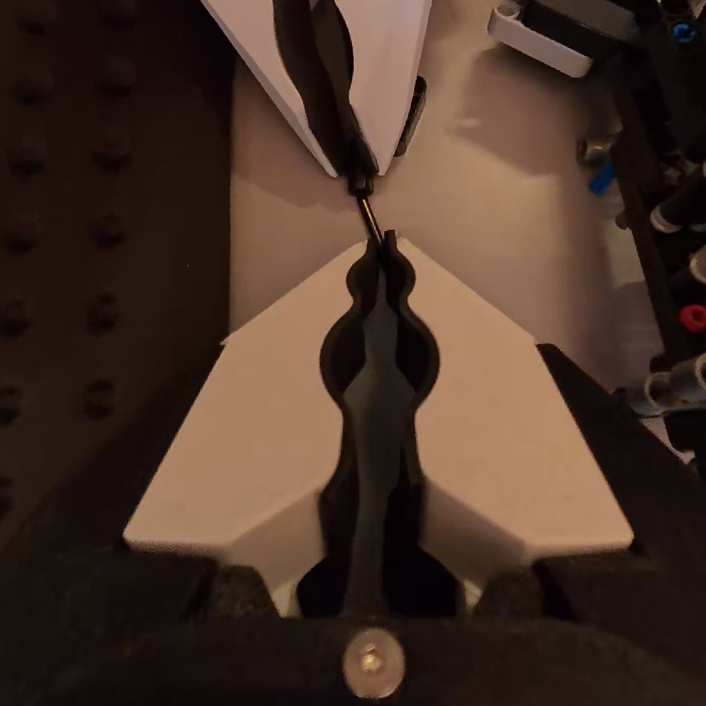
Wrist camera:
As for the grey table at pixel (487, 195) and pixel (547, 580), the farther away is the grey table at pixel (487, 195).
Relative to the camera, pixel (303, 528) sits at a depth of 0.072 m.
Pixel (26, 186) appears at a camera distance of 0.143 m.
